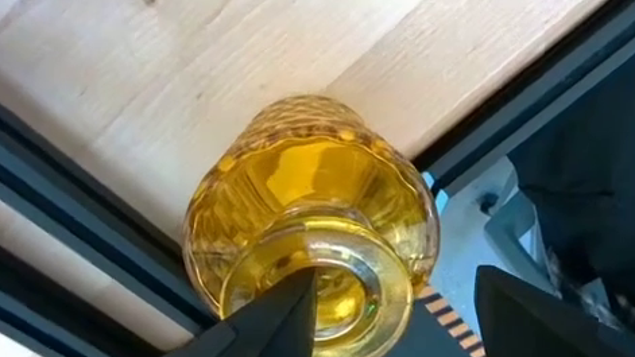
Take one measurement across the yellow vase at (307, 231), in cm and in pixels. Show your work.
Actual span ≈ 6.5 cm
Opposite edges: (222, 158), (407, 317)
Span in pixels = √((407 - 222)² + (317 - 158)²) = 244 px
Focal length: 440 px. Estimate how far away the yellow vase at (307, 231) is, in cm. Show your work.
Distance from the camera = focal length · actual span / span in pixels = 440 · 6.5 / 244 = 11.7 cm
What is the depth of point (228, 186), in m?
0.117
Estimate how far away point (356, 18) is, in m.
0.172
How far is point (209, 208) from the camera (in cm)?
11.8
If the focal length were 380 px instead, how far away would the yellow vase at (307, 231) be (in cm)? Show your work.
Distance from the camera = focal length · actual span / span in pixels = 380 · 6.5 / 244 = 10.1 cm
